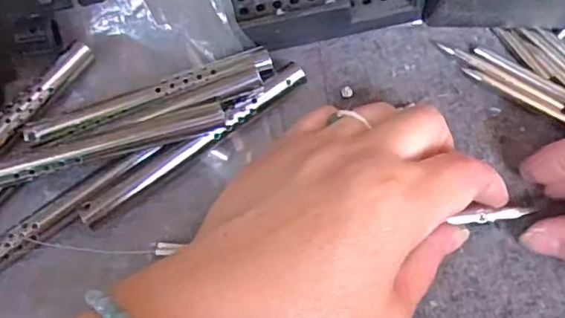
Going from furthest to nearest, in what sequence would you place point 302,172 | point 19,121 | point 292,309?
point 19,121 > point 302,172 > point 292,309

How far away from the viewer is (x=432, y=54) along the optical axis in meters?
0.263

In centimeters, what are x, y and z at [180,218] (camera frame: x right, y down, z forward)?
(-4.3, 2.5, 23.9)

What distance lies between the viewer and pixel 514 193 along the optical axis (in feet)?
0.789

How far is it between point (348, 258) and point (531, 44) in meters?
0.157

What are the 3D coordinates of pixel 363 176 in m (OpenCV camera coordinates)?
(0.026, 0.006, 0.184)

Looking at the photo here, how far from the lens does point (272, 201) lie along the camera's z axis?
19.2 centimetres

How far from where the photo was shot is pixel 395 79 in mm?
259

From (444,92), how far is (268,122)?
0.080 meters

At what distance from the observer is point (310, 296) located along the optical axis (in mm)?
170

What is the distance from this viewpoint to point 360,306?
17.4 centimetres

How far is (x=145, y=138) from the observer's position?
240 mm

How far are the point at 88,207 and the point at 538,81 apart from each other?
0.204 meters

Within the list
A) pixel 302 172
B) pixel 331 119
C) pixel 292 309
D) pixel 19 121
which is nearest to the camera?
pixel 292 309

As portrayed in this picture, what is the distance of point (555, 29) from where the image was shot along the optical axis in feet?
0.879

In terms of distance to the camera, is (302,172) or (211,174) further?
(211,174)

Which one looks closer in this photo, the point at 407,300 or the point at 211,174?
the point at 407,300

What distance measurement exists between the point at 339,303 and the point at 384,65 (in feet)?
0.421

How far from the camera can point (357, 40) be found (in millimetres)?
267

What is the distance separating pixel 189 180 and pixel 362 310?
0.099m

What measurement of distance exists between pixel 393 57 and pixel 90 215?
150mm

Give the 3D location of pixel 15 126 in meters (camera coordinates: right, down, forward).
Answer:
(-0.113, -0.014, 0.242)

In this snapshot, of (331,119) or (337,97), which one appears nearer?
(331,119)
